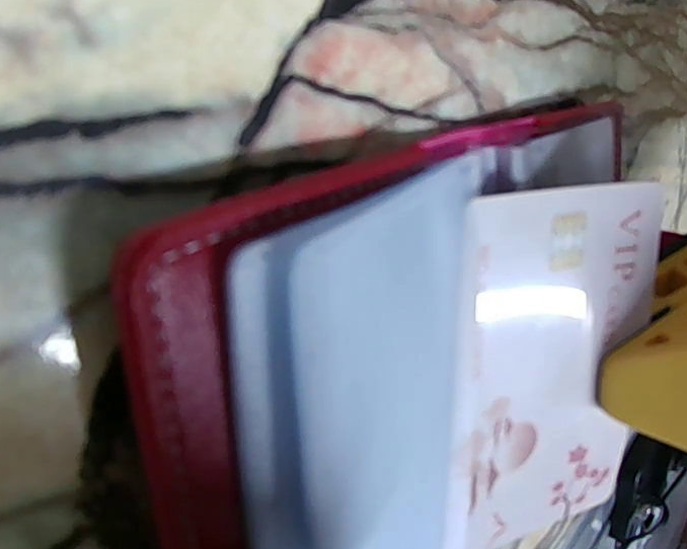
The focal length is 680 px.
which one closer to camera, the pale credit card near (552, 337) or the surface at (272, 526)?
The surface at (272, 526)

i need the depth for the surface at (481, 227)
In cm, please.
11.6 centimetres

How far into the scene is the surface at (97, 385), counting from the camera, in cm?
7.2 centimetres

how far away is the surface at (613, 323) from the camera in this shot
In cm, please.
14.0 centimetres

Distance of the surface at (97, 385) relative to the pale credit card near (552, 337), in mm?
94 millimetres

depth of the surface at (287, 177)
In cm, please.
9.0 centimetres

